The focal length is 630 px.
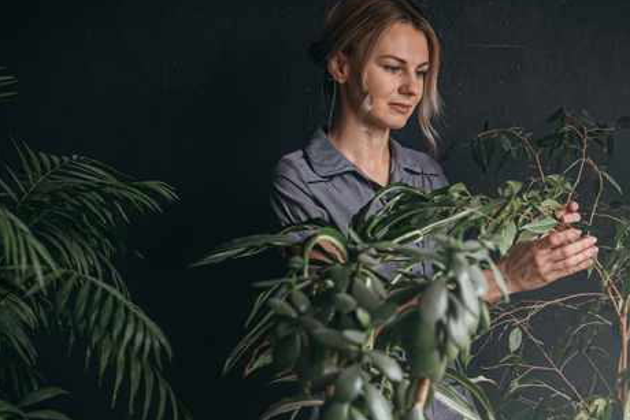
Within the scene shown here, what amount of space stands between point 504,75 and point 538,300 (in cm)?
65

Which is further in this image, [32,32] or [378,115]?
[32,32]

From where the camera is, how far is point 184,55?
184cm

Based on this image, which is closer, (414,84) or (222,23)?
(414,84)

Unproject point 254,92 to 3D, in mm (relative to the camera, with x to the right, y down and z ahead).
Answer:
(-167, -329, 1824)

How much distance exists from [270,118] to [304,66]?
0.17 meters

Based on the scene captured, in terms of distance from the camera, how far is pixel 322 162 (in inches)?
59.4

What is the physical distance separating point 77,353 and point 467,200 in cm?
134

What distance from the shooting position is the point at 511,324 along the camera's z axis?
1750 millimetres

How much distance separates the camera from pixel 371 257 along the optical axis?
2.22ft

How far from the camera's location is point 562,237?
3.77 feet

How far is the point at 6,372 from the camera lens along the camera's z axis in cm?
122

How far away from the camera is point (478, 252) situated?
628mm

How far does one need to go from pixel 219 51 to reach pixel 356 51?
1.63ft

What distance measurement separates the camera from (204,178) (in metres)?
1.85

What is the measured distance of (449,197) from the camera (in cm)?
89

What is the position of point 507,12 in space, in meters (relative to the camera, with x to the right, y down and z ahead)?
(0.54, -0.55, 1.76)

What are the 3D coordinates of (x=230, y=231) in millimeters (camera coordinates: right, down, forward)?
(-241, 67, 1843)

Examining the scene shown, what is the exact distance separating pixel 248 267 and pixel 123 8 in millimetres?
800

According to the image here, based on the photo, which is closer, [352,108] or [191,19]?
[352,108]

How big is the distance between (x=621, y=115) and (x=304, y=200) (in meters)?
0.94
